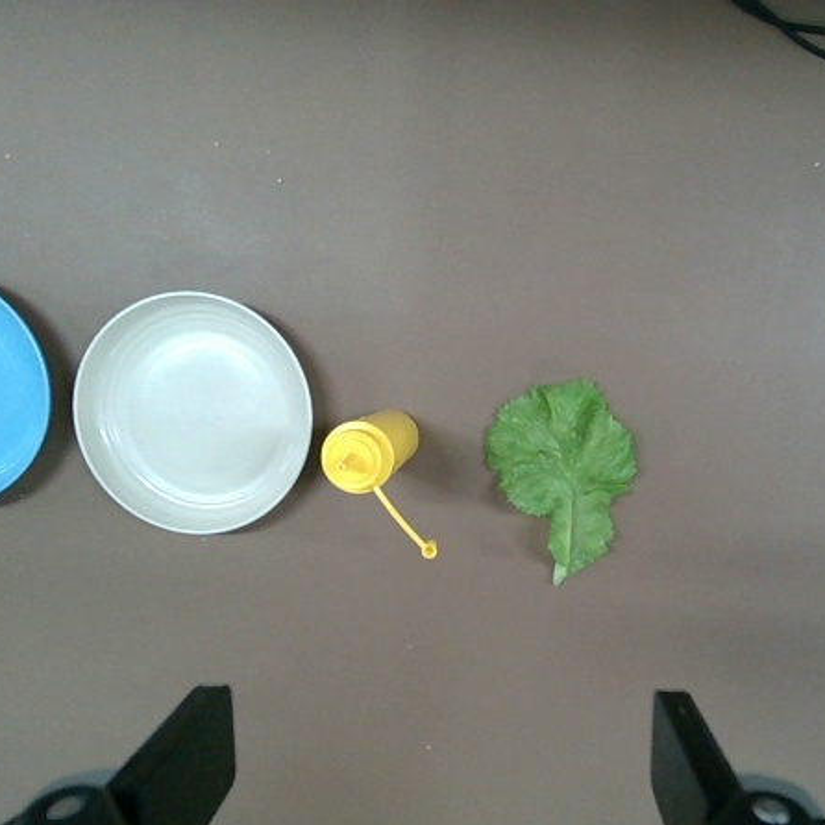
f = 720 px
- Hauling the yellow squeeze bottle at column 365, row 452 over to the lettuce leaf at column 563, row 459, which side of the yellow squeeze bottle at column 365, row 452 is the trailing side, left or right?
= left
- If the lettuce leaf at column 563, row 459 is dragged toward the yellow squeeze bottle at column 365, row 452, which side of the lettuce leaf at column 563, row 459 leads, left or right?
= left
